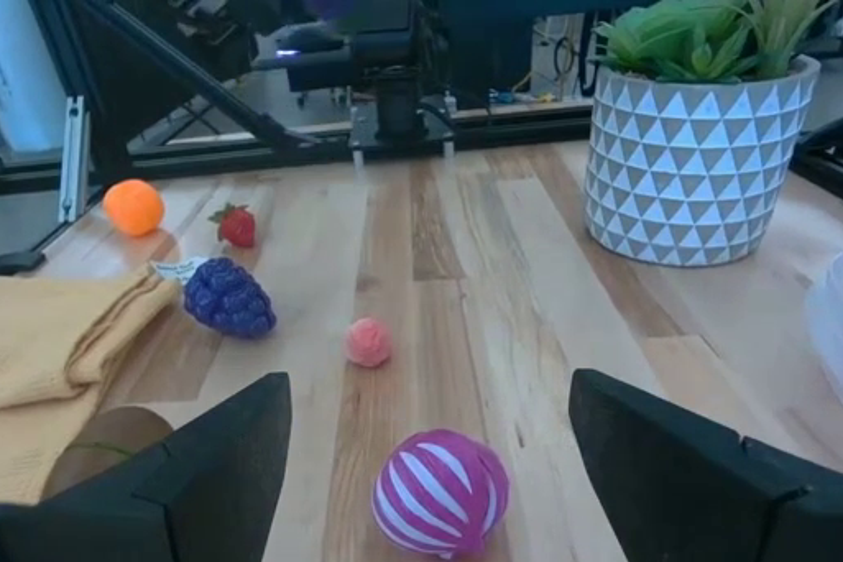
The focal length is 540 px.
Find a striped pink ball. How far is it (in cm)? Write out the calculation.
Position in the image: (439, 492)
Edge pixels: (384, 467), (496, 523)
Apparent size = sqrt((496 - 384)^2 + (523 - 467)^2) = 125 px
Physical size: about 4.7 cm
Depth = focal length * physical size / apparent size = 540 * 4.7 / 125 = 20.3 cm
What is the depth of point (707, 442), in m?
0.07
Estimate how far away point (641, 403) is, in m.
0.09
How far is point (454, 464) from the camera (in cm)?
19.8
